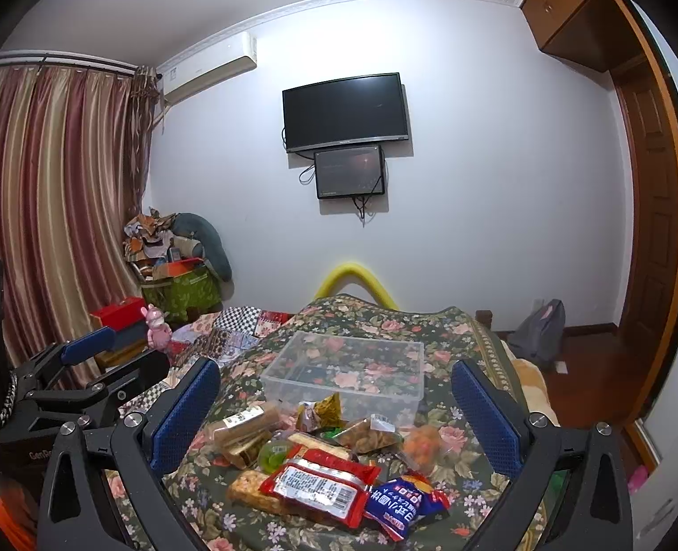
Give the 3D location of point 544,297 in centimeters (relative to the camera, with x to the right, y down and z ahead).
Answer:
(136.0, 13.0, 144.1)

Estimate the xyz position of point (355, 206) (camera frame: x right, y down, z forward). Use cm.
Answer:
(9.6, -41.0, 158.8)

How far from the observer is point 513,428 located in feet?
0.207

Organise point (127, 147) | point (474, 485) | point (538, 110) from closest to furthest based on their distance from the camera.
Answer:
point (474, 485)
point (538, 110)
point (127, 147)

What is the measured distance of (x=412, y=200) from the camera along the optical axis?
150.1 centimetres

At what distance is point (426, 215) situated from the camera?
4.939ft

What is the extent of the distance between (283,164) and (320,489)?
5.583 ft

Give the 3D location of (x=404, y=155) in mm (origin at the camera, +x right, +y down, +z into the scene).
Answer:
(375, -688, 1441)

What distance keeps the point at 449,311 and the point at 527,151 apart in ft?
4.069

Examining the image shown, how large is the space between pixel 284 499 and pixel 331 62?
196.7 cm

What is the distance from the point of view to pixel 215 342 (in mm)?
1088

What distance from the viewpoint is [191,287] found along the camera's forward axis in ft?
5.234

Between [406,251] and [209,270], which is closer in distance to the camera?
[406,251]

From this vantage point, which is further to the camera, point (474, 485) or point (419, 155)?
point (419, 155)

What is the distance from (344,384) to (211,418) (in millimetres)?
258

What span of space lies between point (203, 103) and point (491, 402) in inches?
91.34

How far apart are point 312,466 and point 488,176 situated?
1.626 m

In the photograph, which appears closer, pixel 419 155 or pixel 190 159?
pixel 419 155

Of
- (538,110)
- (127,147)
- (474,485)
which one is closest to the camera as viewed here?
(474,485)

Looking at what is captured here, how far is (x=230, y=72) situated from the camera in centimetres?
147.2

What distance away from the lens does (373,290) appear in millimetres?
1682

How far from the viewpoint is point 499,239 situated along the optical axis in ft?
4.701

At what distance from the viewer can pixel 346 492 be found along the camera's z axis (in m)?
0.224
